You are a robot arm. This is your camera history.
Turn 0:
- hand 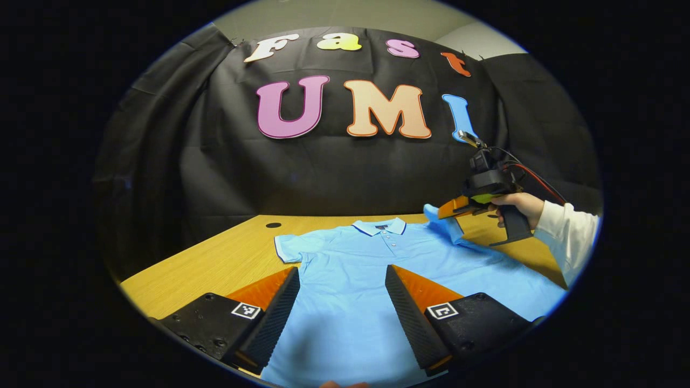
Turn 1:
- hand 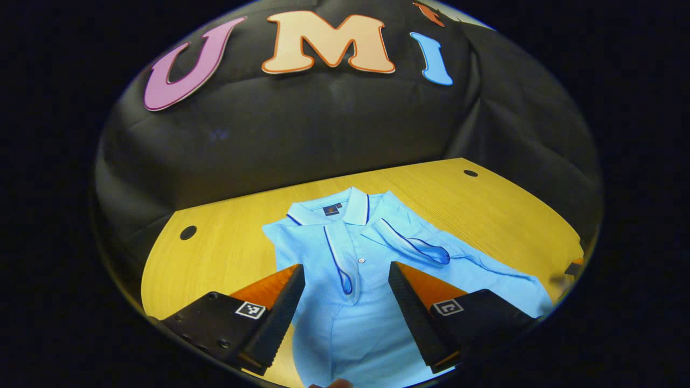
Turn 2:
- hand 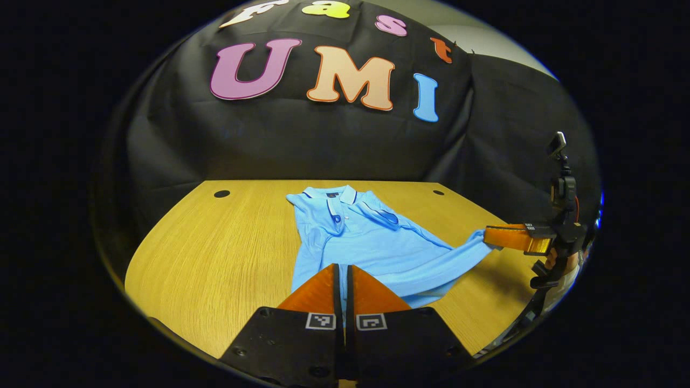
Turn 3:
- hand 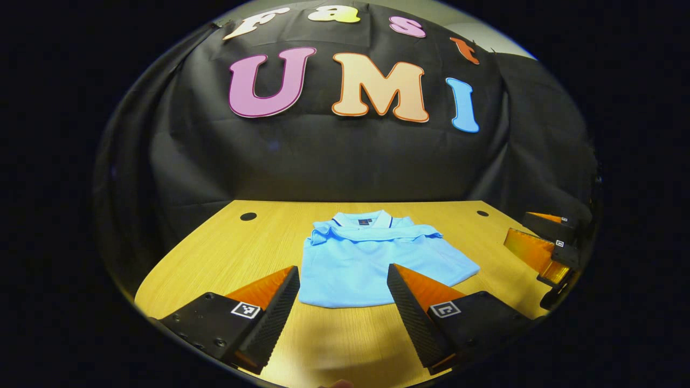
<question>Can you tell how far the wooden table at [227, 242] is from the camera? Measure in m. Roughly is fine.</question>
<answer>0.33 metres</answer>
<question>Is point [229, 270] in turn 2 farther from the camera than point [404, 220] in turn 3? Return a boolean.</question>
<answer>false</answer>
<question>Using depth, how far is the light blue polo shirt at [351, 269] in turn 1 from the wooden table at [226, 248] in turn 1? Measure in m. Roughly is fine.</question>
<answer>0.22 metres</answer>
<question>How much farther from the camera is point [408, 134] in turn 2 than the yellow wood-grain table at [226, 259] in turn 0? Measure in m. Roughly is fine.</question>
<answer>0.39 metres</answer>
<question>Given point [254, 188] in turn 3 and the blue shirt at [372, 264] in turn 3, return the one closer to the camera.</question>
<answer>the blue shirt at [372, 264] in turn 3</answer>
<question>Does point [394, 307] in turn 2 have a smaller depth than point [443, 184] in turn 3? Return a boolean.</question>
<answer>true</answer>
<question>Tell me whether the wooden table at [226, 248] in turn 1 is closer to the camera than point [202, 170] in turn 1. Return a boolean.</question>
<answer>true</answer>
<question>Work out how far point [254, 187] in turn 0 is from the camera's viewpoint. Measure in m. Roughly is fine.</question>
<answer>0.63 metres</answer>
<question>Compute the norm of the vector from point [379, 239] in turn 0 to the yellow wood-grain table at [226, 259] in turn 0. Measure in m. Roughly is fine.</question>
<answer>0.36 metres</answer>
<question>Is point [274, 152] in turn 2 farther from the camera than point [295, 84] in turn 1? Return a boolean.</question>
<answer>true</answer>
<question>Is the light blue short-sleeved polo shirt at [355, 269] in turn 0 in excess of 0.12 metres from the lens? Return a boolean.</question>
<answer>true</answer>
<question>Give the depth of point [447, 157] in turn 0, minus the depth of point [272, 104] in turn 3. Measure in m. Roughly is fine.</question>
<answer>0.17 metres</answer>
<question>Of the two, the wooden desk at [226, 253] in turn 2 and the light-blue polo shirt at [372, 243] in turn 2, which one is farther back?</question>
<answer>the light-blue polo shirt</answer>
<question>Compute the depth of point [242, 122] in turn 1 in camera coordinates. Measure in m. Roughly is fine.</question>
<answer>0.30 metres</answer>
